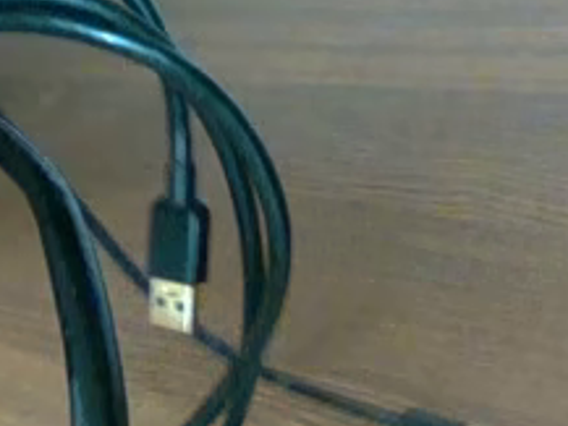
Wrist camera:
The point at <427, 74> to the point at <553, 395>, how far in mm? 265 millimetres
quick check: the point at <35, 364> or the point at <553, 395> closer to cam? the point at <553, 395>
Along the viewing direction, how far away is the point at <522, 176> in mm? 569 millimetres
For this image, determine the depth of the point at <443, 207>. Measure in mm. 573 millimetres
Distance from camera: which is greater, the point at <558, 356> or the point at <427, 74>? the point at <427, 74>
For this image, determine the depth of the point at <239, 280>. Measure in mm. 592 millimetres
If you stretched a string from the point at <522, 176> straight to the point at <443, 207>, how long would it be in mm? 50 millimetres
